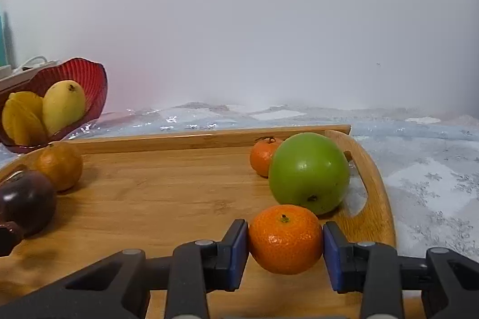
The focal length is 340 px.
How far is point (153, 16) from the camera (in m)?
0.595
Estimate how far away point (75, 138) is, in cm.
39.6
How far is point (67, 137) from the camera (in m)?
0.400
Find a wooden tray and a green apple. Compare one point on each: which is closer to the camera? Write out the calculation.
Wooden tray: pixel (150, 193), depth ~ 27.8 cm
Green apple: pixel (308, 169), depth ~ 21.4 cm
Compare the depths: 21.4 < 27.8
Answer: green apple
